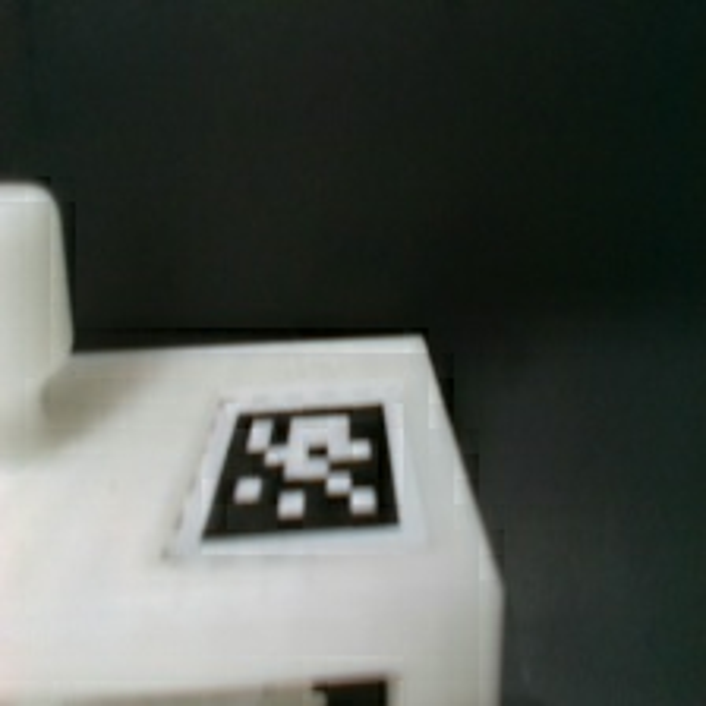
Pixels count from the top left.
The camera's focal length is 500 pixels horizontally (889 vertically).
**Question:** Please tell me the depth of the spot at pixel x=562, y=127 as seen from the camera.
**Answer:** 85mm

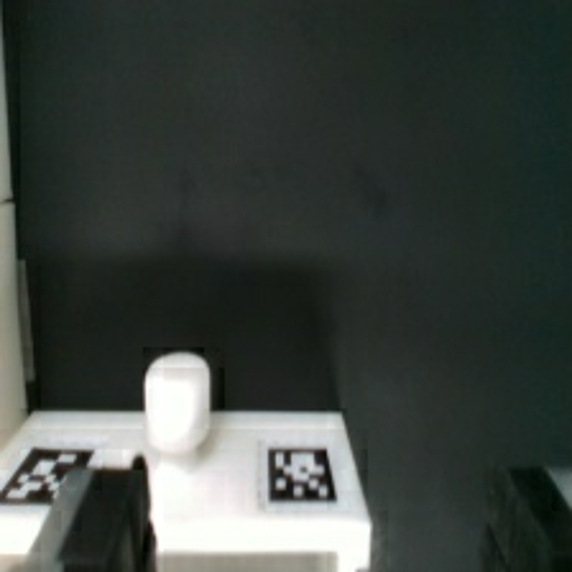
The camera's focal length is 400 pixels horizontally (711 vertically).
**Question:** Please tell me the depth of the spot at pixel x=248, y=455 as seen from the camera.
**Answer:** 131mm

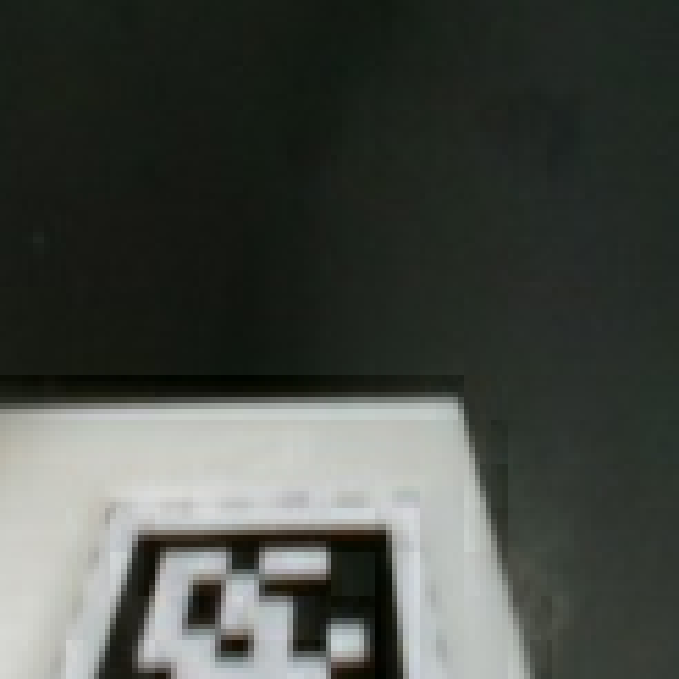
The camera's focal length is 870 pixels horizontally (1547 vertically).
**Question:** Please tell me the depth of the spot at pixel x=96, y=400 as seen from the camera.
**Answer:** 133mm

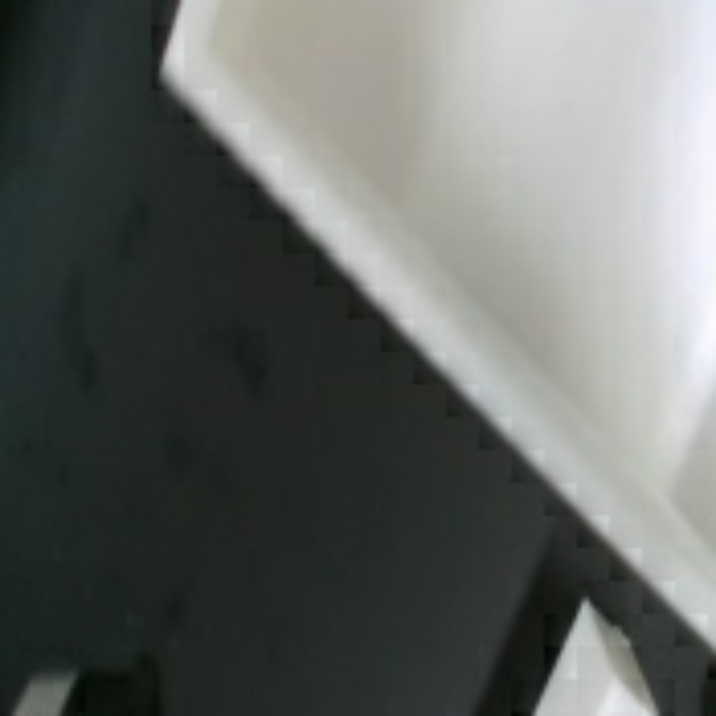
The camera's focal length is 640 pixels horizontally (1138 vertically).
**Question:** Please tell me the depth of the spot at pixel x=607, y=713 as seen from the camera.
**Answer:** 211mm

